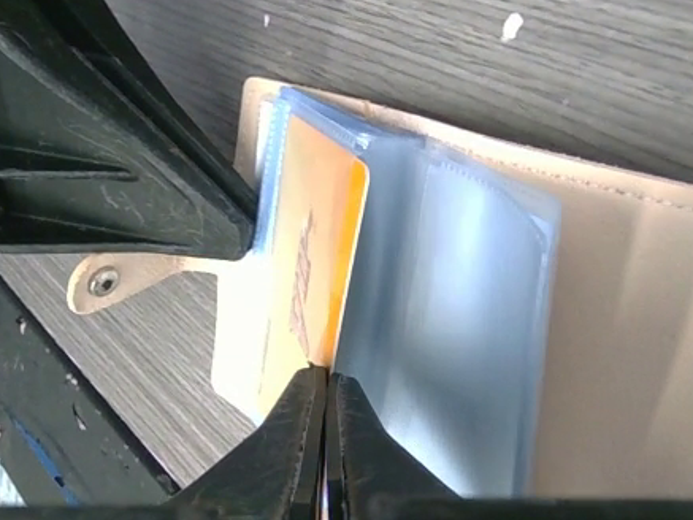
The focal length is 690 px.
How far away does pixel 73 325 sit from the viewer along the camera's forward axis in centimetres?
30.9

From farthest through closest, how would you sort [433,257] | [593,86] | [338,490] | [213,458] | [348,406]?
[213,458], [433,257], [593,86], [348,406], [338,490]

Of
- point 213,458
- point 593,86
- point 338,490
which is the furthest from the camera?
point 213,458

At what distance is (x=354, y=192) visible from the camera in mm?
155

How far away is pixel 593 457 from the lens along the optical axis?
5.38 inches

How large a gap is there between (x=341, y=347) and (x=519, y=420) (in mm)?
46

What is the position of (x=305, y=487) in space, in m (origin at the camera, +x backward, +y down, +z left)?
(-0.083, 0.028, 0.005)

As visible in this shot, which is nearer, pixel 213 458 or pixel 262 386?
pixel 262 386

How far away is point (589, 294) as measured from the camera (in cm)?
13.5

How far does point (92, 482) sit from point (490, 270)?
24.5 cm

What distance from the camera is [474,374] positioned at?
0.149 metres

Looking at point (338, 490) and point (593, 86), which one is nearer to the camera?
point (338, 490)

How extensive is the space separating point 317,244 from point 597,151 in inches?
2.59

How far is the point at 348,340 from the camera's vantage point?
166 millimetres

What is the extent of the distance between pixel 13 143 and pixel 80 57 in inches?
1.24

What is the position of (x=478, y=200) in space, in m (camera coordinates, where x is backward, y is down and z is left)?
(-0.149, -0.013, -0.028)

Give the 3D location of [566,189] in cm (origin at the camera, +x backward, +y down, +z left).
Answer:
(-13.6, -1.4, -4.3)

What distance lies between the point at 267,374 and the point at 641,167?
113 mm

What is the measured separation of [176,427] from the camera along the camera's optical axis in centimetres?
25.6

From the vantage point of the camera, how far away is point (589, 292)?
5.30 inches

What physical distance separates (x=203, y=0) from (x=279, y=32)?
39 millimetres

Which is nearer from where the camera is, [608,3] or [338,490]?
[338,490]

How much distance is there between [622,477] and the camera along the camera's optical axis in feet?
0.436
